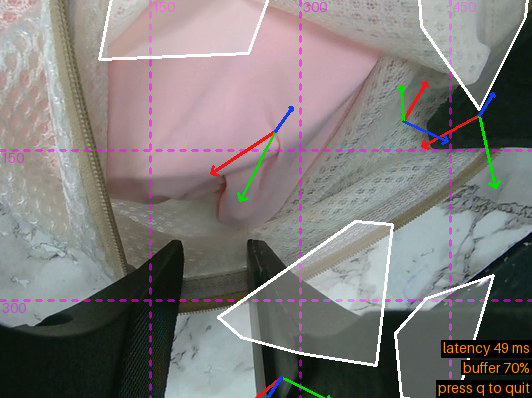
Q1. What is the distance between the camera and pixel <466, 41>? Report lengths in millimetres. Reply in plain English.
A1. Roughly 121 mm from the viewpoint.

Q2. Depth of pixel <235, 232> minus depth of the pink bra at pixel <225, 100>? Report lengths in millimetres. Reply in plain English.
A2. Something like 29 mm.

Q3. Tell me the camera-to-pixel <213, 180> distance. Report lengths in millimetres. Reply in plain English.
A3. Somewhere near 136 mm.

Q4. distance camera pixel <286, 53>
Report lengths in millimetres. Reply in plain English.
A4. Depth: 130 mm.

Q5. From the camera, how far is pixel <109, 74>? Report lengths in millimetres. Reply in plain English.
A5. It's about 125 mm away.

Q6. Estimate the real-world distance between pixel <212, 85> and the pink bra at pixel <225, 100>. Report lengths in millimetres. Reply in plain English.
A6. Around 7 mm.

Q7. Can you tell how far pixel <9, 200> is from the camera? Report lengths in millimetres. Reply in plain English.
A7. Somewhere near 121 mm.

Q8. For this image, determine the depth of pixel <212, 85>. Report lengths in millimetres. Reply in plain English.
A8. Estimated at 128 mm.

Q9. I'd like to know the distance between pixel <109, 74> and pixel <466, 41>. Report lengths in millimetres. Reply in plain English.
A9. Roughly 115 mm in a straight line.

